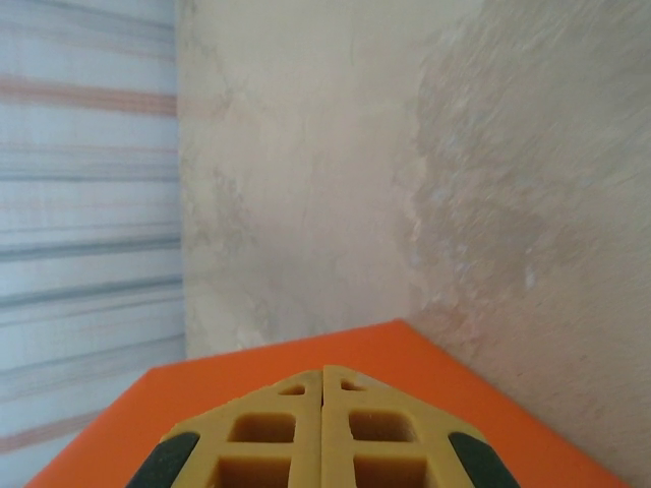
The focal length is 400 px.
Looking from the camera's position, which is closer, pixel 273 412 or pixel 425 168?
pixel 273 412

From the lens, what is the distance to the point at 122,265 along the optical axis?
0.654m

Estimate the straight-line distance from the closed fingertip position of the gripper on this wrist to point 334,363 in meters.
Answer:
0.099

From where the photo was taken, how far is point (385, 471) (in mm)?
60

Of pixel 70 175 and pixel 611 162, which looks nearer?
pixel 611 162

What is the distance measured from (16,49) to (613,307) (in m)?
0.698

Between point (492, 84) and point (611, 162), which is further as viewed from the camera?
point (492, 84)

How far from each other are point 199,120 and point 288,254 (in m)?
0.272

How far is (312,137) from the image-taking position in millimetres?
316

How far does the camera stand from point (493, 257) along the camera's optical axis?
0.644 feet

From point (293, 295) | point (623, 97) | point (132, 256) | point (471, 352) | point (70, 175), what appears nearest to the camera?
point (623, 97)

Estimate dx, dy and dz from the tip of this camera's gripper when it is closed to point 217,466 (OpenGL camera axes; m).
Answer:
(-0.016, 0.001, 0.036)

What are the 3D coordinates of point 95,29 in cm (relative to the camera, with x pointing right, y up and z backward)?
(-32.7, 30.4, -57.0)

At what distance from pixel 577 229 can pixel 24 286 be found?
0.689 m

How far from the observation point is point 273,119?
14.43 inches

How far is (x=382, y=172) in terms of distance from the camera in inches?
10.05

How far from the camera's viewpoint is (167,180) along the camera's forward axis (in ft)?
2.184

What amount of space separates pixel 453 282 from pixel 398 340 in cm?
4.5

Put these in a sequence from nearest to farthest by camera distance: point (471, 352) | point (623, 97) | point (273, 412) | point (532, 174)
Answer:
point (273, 412), point (623, 97), point (532, 174), point (471, 352)

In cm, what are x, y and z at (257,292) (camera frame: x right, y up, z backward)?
(-6.9, -5.4, -42.6)

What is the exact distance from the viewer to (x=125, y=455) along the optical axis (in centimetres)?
12.5

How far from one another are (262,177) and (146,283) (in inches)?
15.75

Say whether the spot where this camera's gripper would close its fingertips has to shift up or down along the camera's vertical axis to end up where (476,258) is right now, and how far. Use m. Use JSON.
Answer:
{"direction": "up", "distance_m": 0.025}

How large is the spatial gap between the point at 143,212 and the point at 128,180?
57mm

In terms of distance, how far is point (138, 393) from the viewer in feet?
0.499

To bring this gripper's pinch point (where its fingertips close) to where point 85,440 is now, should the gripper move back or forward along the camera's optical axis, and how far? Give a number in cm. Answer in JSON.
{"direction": "forward", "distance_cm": 3.3}

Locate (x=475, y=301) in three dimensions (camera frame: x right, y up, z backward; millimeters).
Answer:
(79, -31, -207)
